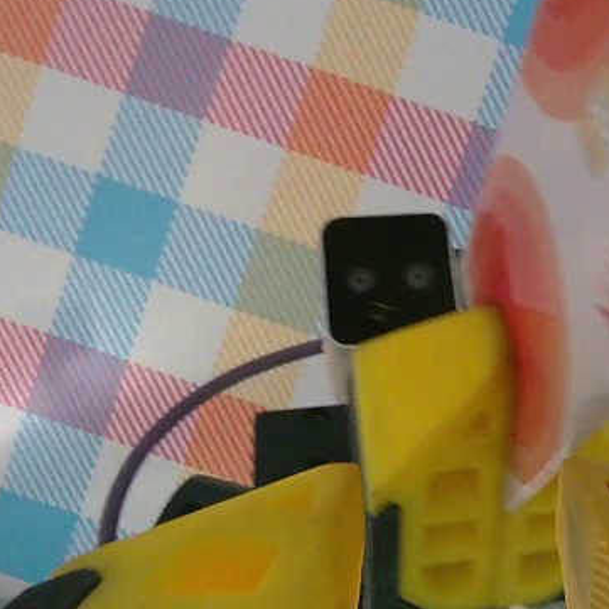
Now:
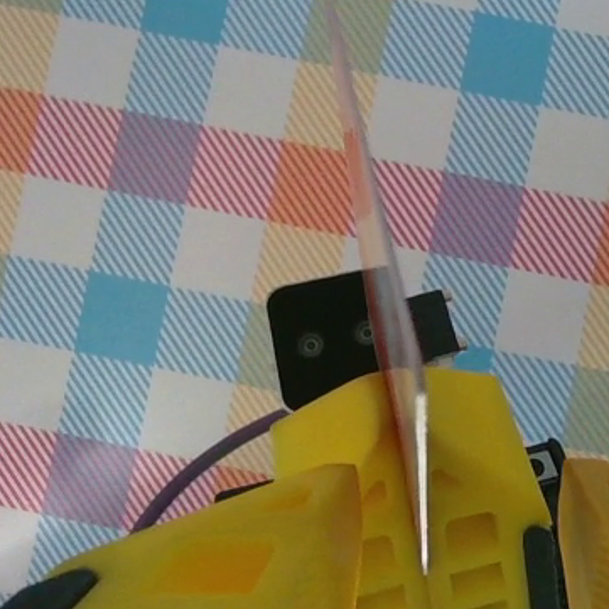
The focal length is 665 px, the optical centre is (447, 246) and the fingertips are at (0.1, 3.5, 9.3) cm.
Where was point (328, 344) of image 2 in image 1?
[378, 283]
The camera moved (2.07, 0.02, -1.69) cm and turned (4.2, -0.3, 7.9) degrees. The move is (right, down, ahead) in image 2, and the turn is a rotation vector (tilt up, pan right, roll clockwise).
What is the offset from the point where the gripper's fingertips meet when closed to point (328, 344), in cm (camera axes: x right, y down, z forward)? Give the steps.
In image 1: (378, 283)
Lens distortion: small
With the camera's turn undone = (378, 283) rotated by (-4.2, 0.3, -7.9) degrees = (390, 341)
Parallax in x = 390 - 328 = 62 px
Pixels from centre = 390 - 447 = -57 px
Depth = (focal length · move right - pixels from centre · move ahead) / parallax = (665 · 2.07 - (-57) · (-1.69)) / 62 = (1376.55 - 96.33) / 62 = 1280.22 / 62 = 20.6 cm
Right of the camera = (x - centre x) · depth / focal length = (328 - 447) · 20.6 / 665 = -3.7 cm
Down from the camera = (y - centre y) · depth / focal length = (344 - 246) · 20.6 / 665 = 3.0 cm
Offset = (right, down, depth) - fingertips = (-3.7, 3.0, 20.6) - (0.1, 3.5, 9.3) = (-3.8, -0.5, 11.3) cm
If I closed now, would that point be between the fingertips? no
